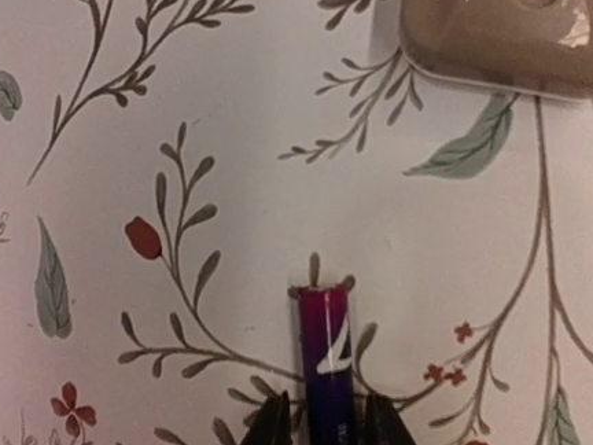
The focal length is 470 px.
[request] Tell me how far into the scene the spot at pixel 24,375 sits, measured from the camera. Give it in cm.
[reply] 11.6
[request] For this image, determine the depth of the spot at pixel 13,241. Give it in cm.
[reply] 11.6
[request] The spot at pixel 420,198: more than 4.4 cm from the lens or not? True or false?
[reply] True
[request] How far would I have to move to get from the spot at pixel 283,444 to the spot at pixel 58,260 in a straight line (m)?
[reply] 0.073
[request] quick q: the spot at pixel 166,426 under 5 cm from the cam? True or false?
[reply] False
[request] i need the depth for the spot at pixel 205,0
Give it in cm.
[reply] 10.6
